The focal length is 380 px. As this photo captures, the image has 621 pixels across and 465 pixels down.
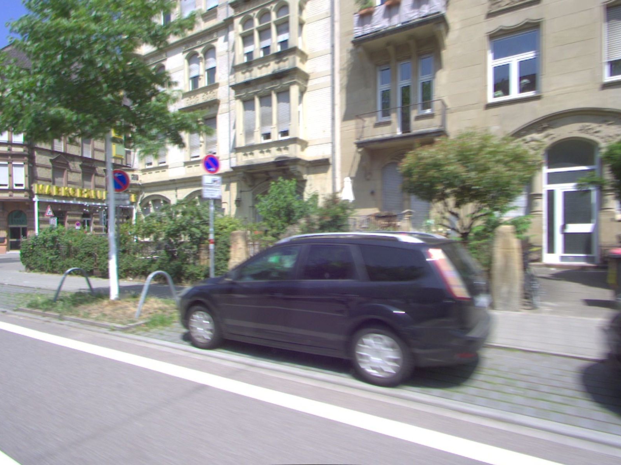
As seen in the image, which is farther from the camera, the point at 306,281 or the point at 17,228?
the point at 17,228

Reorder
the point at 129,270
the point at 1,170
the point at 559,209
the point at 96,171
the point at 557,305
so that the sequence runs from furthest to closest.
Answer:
the point at 96,171
the point at 1,170
the point at 129,270
the point at 559,209
the point at 557,305

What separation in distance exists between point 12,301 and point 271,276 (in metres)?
8.61

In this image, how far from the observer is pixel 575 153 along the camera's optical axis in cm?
1169

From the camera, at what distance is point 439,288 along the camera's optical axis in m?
3.63

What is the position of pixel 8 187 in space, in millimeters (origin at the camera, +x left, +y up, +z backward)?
(25413, 3634, -32449)

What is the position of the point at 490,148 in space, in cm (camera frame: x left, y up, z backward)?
(-381, 172, -806)

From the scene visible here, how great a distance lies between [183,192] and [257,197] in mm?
5172

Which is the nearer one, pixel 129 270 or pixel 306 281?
pixel 306 281

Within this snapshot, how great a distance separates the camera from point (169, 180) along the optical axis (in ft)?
69.0

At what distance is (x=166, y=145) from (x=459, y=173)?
589 cm

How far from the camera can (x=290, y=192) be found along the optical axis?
560 inches

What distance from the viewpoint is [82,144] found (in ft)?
29.5

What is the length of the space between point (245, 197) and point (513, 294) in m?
13.4

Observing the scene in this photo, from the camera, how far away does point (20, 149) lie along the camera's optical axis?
109 ft

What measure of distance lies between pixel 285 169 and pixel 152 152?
961 centimetres

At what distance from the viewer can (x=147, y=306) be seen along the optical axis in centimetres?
802

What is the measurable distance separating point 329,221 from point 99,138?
5.27m

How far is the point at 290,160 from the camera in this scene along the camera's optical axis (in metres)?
15.6

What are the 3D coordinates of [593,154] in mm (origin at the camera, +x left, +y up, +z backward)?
(-8540, 2267, -11444)

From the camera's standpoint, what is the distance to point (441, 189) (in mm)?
7792

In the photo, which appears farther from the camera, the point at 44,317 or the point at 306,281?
the point at 44,317

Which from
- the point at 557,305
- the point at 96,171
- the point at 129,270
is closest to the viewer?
the point at 557,305
